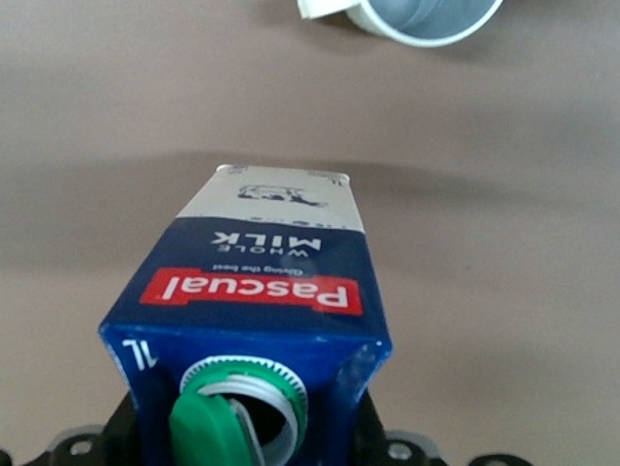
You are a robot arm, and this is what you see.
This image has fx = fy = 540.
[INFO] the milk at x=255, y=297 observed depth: 13.8cm
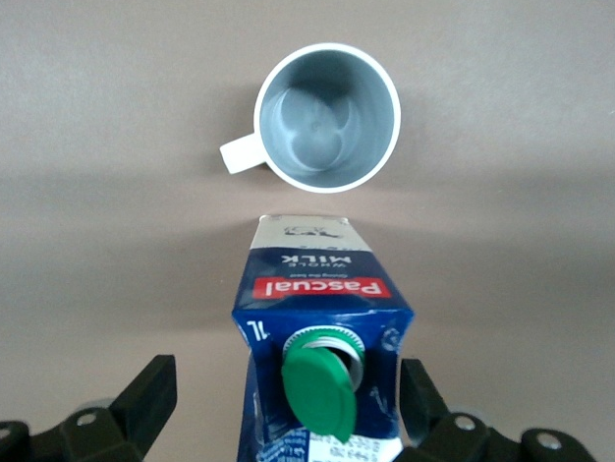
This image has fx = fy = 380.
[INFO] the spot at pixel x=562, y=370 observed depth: 37.3cm
